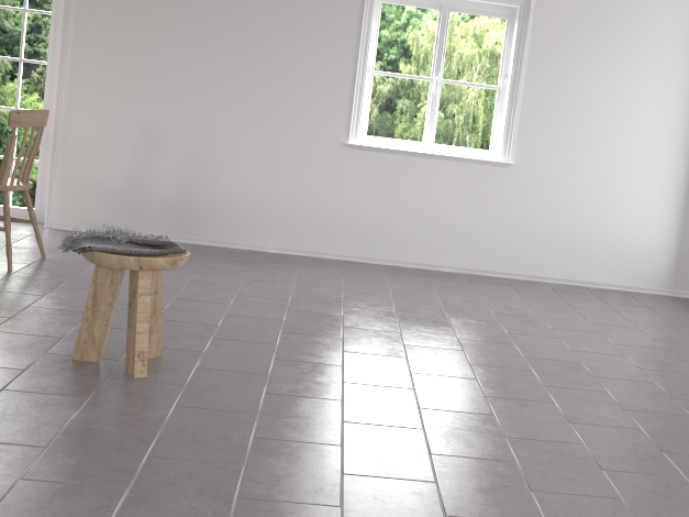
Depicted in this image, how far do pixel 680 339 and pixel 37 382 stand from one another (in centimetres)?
372

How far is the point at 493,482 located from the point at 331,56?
441 cm

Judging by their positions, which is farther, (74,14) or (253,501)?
(74,14)

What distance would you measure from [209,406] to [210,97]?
380 cm

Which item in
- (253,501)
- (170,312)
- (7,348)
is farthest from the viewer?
(170,312)

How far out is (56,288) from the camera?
528 centimetres

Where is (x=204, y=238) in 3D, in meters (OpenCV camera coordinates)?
(-1.01, -0.15, 7.19)

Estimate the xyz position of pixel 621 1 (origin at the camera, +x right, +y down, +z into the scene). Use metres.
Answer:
(2.02, -1.87, 6.91)

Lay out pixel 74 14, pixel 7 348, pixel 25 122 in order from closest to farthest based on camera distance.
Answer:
pixel 7 348
pixel 25 122
pixel 74 14

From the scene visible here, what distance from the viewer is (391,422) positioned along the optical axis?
3.67 m

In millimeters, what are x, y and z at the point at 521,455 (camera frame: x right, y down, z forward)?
(628, 698, 3459)

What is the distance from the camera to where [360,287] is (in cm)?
623

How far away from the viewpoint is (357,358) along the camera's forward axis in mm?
4536

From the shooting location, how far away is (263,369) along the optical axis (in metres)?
4.20

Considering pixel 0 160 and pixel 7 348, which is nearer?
pixel 7 348

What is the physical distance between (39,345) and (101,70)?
3.30 meters

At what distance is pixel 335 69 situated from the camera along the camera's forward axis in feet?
22.9

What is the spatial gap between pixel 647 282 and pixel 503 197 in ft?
4.21

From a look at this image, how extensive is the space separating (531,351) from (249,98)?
10.1 ft

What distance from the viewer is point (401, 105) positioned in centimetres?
724

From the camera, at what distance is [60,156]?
279 inches

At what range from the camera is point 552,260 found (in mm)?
7217

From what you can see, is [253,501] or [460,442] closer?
[253,501]
